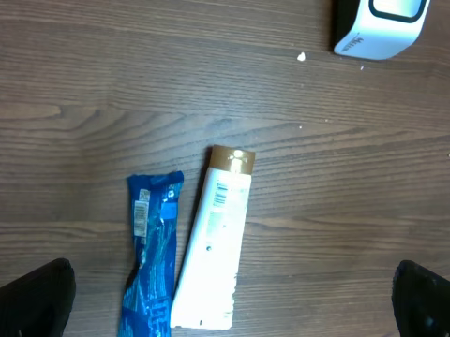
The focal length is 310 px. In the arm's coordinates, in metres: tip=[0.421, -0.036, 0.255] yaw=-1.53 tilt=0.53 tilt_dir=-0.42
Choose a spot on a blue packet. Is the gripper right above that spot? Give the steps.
Blue packet: at (155, 190)
Going straight down, the gripper lands at: (174, 203)
Offset right in the picture ≈ -0.018 m
Offset up in the picture ≈ 0.014 m
Picture right, in the arm's axes = (cos(yaw), sin(yaw)) = (cos(-1.53), sin(-1.53)) = (0.041, -0.999)
Picture up, in the arm's axes = (-sin(yaw), cos(yaw)) = (0.999, 0.041)
Move = offset right * picture right + offset up * picture up = -0.018 * (0.041, -0.999) + 0.014 * (0.999, 0.041) = (0.013, 0.019) m
Goal = tip + move = (0.421, -0.036) + (0.013, 0.019) = (0.434, -0.017) m
Distance to move = sqrt(0.013^2 + 0.019^2) = 0.023 m
Lined up (within 0.02 m)? 0.023 >= 0.02, so no
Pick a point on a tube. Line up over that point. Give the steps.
Tube: at (202, 304)
Going straight down, the gripper lands at: (174, 203)
Offset right in the picture ≈ 0.035 m
Offset up in the picture ≈ -0.117 m
Picture right, in the arm's axes = (cos(yaw), sin(yaw)) = (cos(-1.53), sin(-1.53)) = (0.041, -0.999)
Picture up, in the arm's axes = (-sin(yaw), cos(yaw)) = (0.999, 0.041)
Move = offset right * picture right + offset up * picture up = 0.035 * (0.041, -0.999) + (-0.117) * (0.999, 0.041) = (-0.115, -0.040) m
Goal = tip + move = (0.421, -0.036) + (-0.115, -0.040) = (0.306, -0.076) m
Distance to move = sqrt((-0.115)^2 + (-0.040)^2) = 0.122 m
Lined up before moving (within 0.02 m)? 0.122 >= 0.02, so no
